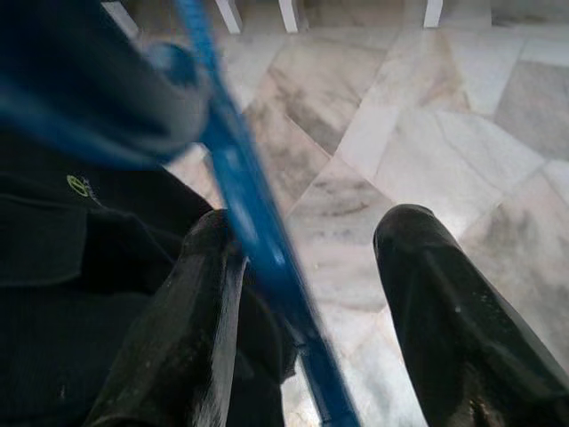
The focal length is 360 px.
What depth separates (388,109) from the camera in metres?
0.871

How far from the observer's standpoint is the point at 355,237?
2.577ft

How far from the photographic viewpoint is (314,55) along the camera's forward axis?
0.971 m

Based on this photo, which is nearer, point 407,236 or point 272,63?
point 407,236

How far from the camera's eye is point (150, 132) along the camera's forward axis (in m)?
0.062

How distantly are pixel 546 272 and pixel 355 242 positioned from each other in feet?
1.197

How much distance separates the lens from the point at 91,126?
0.056 metres

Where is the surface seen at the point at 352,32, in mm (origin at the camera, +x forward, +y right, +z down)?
(969, 177, -506)

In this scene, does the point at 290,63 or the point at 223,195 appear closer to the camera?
the point at 223,195

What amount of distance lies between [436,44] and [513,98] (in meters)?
0.234

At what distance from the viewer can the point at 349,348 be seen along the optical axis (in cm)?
71.4

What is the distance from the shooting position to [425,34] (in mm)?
922

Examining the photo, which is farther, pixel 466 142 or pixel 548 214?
pixel 466 142

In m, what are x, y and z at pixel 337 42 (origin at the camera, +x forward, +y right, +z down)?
(0.969, 0.135, -0.478)

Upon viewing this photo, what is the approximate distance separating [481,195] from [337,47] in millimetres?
538

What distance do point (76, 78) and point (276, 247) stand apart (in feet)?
0.168

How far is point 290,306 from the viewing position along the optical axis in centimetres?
9.2

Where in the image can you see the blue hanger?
(252, 230)
